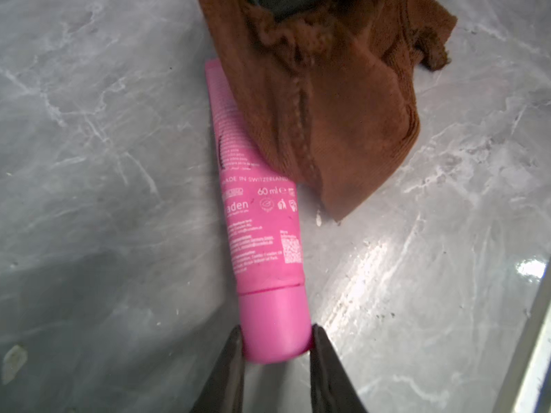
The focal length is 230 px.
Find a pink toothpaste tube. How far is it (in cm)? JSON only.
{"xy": [259, 195], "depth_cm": 10.3}
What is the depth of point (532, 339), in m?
0.129
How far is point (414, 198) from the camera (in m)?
0.139
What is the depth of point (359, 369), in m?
0.113
